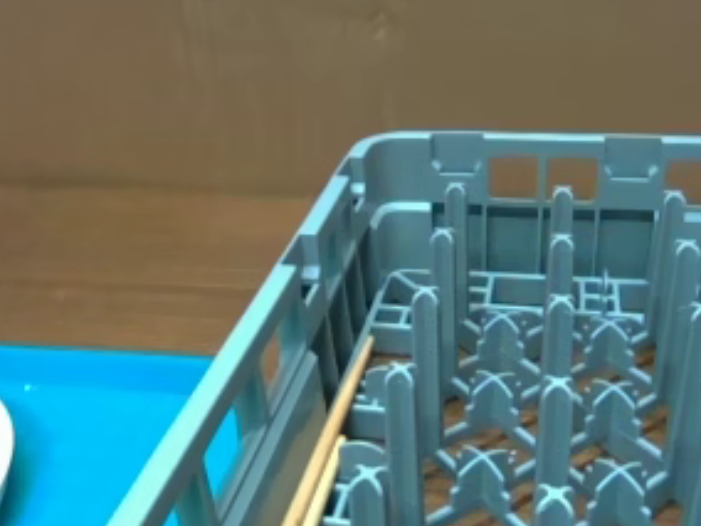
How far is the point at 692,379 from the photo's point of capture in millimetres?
301

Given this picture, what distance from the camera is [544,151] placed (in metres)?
0.436

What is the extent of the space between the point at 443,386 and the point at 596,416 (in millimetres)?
72

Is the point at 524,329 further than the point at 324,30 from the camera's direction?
No

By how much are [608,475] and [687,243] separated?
4.06 inches

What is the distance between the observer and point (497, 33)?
1.833 feet

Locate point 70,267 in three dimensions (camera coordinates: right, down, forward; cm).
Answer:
(-19.7, 0.4, 56.9)

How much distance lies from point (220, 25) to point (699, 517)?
48.0 cm

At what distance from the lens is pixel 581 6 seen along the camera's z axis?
0.537 meters

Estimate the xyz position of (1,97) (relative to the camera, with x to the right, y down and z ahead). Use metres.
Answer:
(-0.294, -0.139, 0.686)

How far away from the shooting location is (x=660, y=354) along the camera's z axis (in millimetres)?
382

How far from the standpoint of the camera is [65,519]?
346mm

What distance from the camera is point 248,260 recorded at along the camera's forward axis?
557mm

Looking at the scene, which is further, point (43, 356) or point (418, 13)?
point (418, 13)

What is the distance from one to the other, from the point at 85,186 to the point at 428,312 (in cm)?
46.7

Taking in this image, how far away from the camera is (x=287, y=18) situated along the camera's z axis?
1.939 feet

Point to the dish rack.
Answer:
[628, 458]

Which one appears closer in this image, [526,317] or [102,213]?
[526,317]
